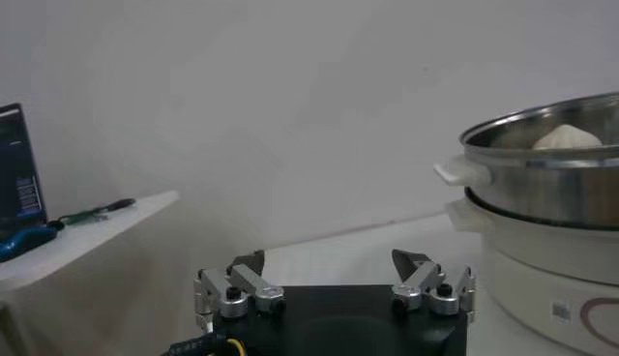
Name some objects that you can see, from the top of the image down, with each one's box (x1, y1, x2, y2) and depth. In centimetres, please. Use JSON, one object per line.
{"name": "white electric steamer pot", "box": [434, 93, 619, 356], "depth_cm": 29.5}
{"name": "laptop", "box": [0, 104, 47, 240], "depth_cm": 63.4}
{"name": "white steamed bun", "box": [533, 125, 603, 150], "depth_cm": 41.2}
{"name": "blue computer mouse", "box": [0, 226, 58, 262], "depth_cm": 45.8}

